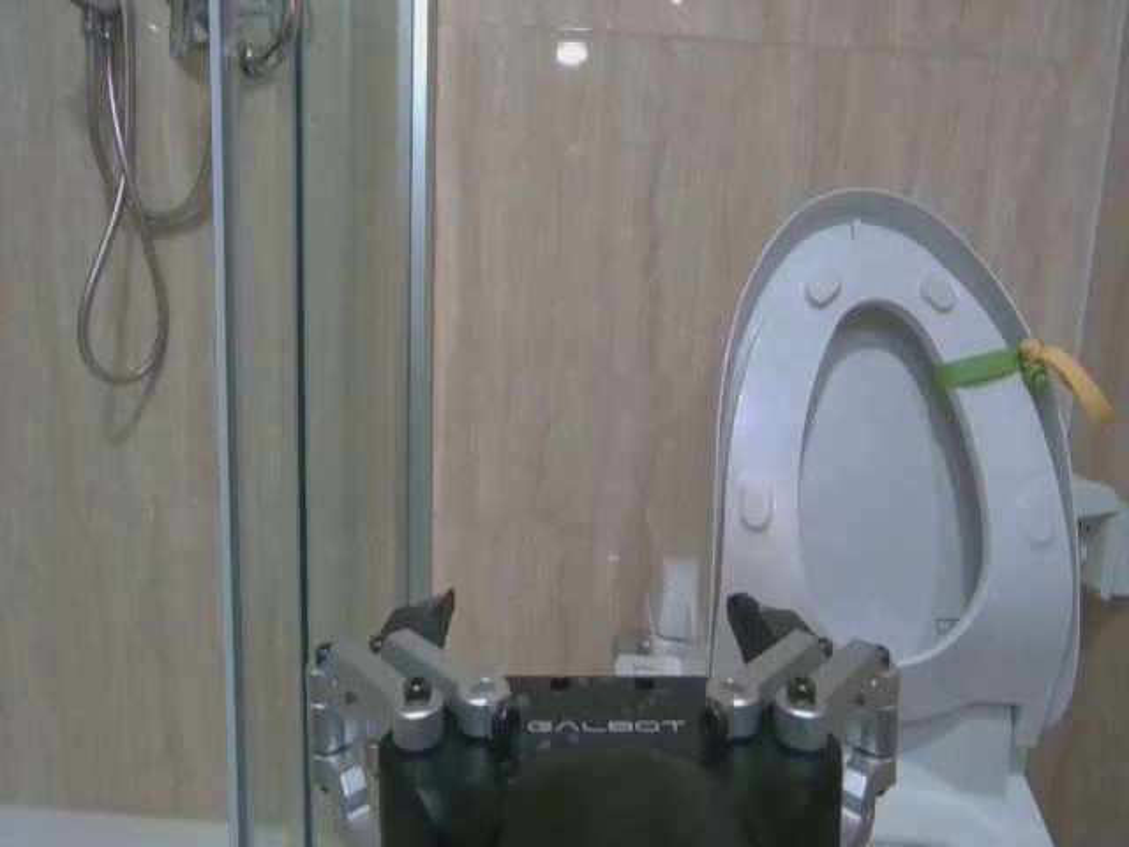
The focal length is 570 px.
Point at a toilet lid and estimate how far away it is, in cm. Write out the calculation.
Location: (891, 507)
Endpoints: (719, 463), (1068, 468)
Size in pixels = √((1068 - 719)² + (468 - 463)²) = 349 px
Physical size ≈ 37.7 cm
Depth = focal length · physical size / size in pixels = 570 · 37.7 / 349 = 61.6 cm
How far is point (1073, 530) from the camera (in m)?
0.597
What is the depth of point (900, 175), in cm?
91.6
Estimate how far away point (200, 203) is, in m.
0.938
